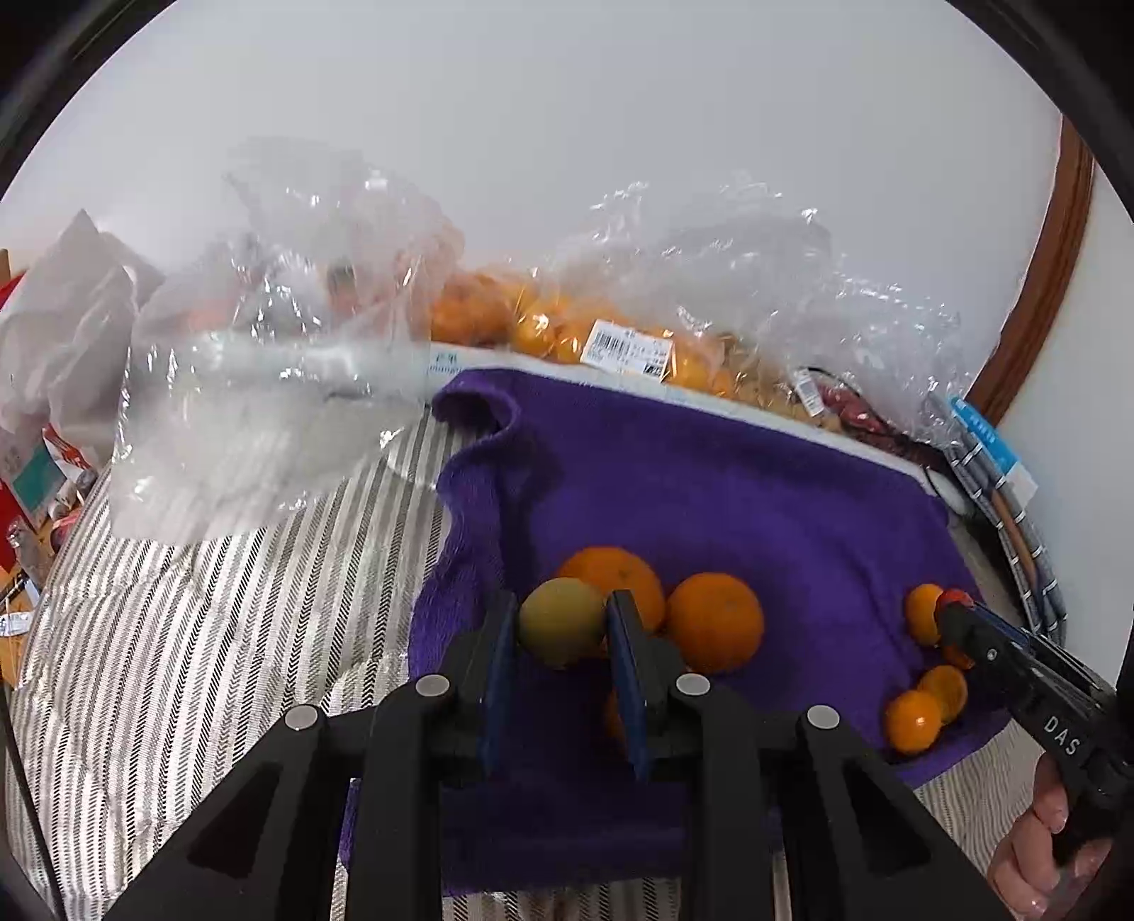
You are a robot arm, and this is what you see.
- What's the as-the-crow-flies distance from the small yellow-green fruit at (560, 615) to the purple towel at (833, 535)?
- Approximately 21.3 centimeters
- is the small yellow-green fruit at (560, 615) over 6 centimeters wide
Answer yes or no.
- No
- Could you figure out which of the small yellow-green fruit at (560, 615) and the purple towel at (833, 535) is farther away?
- The purple towel
